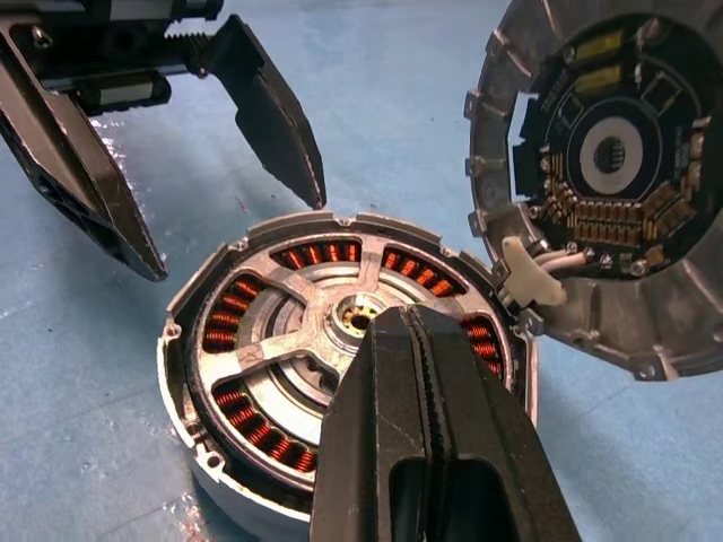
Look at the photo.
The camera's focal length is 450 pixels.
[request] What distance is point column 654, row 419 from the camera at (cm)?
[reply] Around 14.8 cm.
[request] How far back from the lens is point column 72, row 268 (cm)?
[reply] Around 16.4 cm.
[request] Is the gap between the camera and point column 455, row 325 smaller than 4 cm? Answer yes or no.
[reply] No.
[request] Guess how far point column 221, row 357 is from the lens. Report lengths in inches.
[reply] Around 4.2 in.
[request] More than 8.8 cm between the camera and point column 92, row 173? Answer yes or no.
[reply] Yes.
